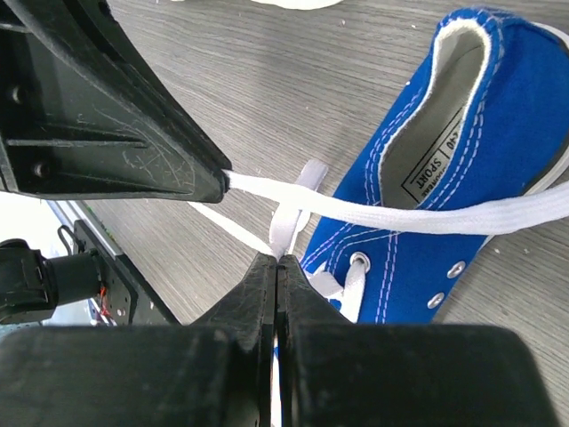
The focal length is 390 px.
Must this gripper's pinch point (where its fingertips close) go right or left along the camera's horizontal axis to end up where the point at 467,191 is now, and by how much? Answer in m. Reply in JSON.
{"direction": "right", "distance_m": 0.062}

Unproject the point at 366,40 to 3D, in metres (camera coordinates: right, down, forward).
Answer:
(0.045, -0.095, 0.210)

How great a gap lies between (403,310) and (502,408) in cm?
13.1

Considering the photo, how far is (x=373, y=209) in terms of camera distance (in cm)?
13.5

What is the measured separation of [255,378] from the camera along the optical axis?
5.3 cm

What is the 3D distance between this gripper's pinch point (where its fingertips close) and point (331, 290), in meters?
0.033

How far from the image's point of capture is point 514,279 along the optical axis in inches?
6.75

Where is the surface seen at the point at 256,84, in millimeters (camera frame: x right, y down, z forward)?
(-20, -93, 276)

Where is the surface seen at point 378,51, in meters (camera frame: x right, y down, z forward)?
(0.050, -0.087, 0.206)

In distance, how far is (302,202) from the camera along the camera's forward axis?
14.5cm

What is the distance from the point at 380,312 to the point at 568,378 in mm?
86

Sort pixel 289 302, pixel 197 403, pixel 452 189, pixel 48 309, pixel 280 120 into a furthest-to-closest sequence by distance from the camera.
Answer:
pixel 48 309, pixel 280 120, pixel 452 189, pixel 289 302, pixel 197 403

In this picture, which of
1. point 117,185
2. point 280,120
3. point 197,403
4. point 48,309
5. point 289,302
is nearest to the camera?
point 197,403

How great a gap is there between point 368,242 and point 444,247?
0.029m

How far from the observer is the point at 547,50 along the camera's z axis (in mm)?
115

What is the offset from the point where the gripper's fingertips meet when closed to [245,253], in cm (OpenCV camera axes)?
(-2.8, 1.5, 15.9)

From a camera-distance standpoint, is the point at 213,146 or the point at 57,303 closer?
the point at 213,146

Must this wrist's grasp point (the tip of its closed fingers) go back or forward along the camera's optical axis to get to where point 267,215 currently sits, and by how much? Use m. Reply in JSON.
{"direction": "forward", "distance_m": 0.135}

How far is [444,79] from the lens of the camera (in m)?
0.120

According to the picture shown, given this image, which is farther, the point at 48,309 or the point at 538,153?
the point at 48,309

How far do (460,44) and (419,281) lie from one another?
8.5 centimetres

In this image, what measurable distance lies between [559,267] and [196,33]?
0.302 metres

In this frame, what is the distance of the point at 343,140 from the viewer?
0.228 m

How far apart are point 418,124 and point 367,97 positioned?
0.268ft

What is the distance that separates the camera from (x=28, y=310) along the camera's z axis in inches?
16.79

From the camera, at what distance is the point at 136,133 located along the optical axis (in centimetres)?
14.6

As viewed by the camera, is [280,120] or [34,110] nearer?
[34,110]
